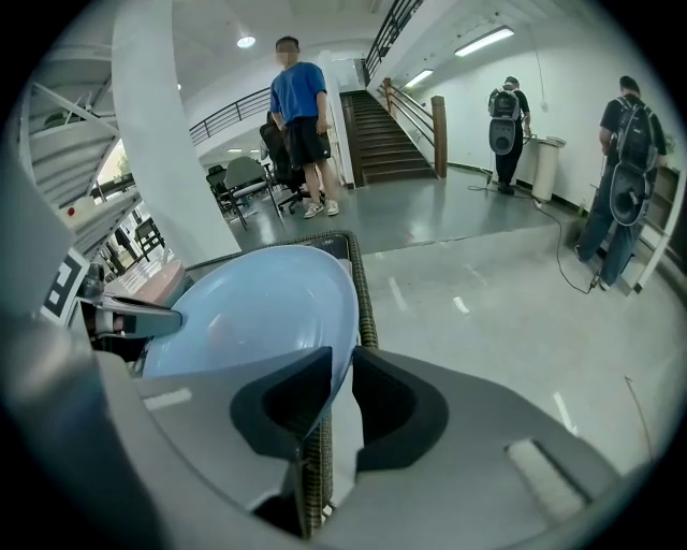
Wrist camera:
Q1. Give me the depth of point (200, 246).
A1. That's 607 millimetres.

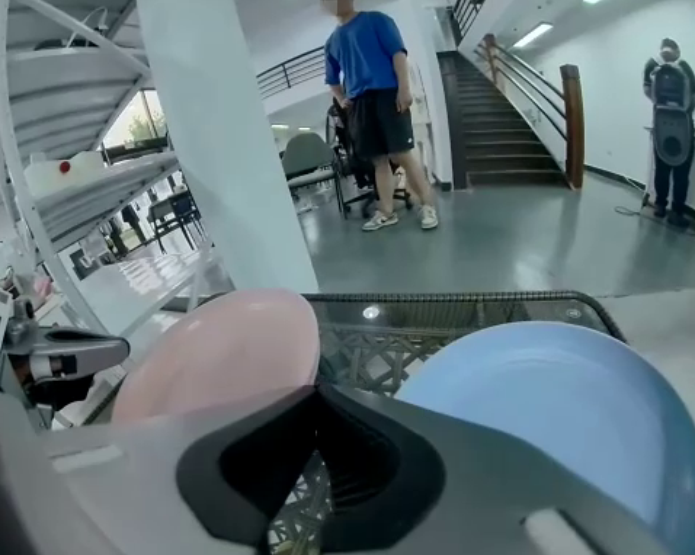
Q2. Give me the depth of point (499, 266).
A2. That's 944 millimetres.

